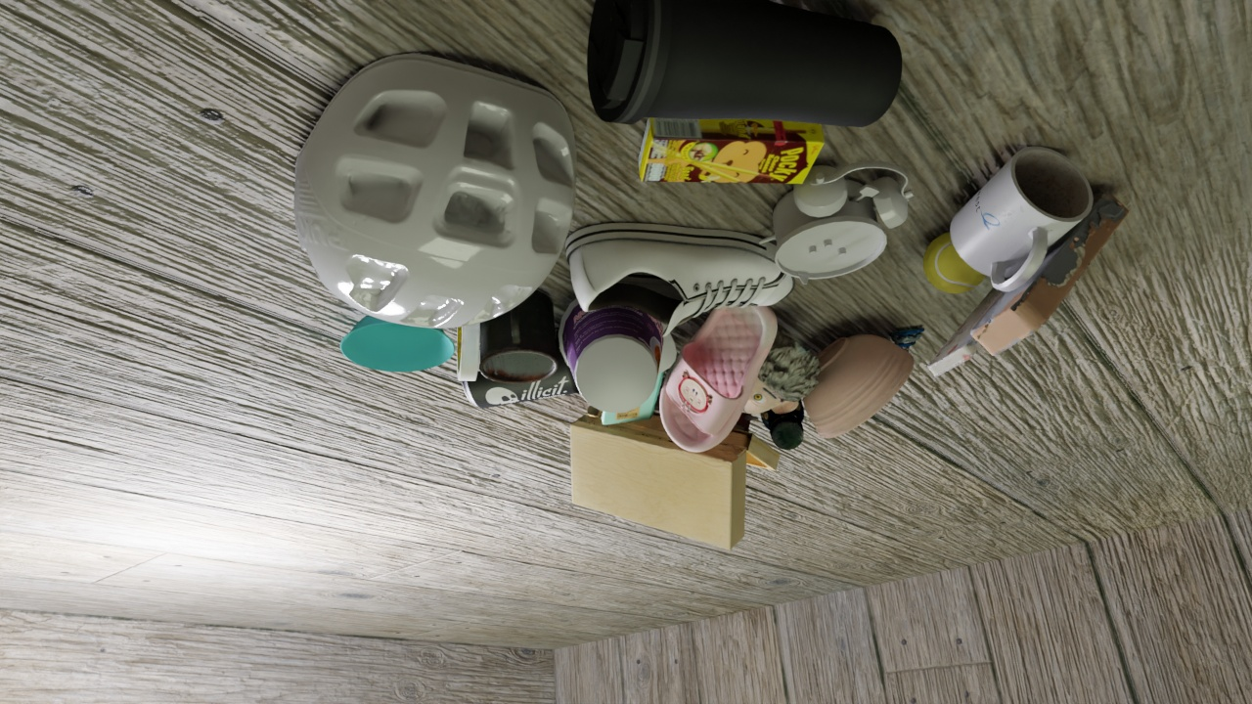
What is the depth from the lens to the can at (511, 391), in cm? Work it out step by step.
Opposite edges: (464, 394), (570, 377)
Physical size across the line of sight ≈ 12.7 cm
Size in the image = √((570 - 464)² + (394 - 377)²) = 107 px
Focal length ≈ 900 px
Depth = focal length · physical size / size in the image = 900 · 12.7 / 107 = 106.8 cm
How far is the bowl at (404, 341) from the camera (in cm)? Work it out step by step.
Opposite edges: (343, 337), (452, 356)
Physical size across the line of sight ≈ 12.2 cm
Size in the image = √((452 - 343)² + (356 - 337)²) = 111 px
Depth = focal length · physical size / size in the image = 900 · 12.2 / 111 = 98.9 cm
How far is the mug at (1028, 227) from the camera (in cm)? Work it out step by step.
Opposite edges: (1073, 163), (971, 269)
Physical size across the line of sight ≈ 13.6 cm
Size in the image = √((1073 - 971)² + (269 - 163)²) = 147 px
Depth = focal length · physical size / size in the image = 900 · 13.6 / 147 = 83.3 cm
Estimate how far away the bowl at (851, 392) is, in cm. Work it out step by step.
Opposite edges: (812, 424), (907, 350)
Physical size across the line of sight ≈ 15.2 cm
Size in the image = √((907 - 812)² + (424 - 350)²) = 120 px
Depth = focal length · physical size / size in the image = 900 · 15.2 / 120 = 114.0 cm
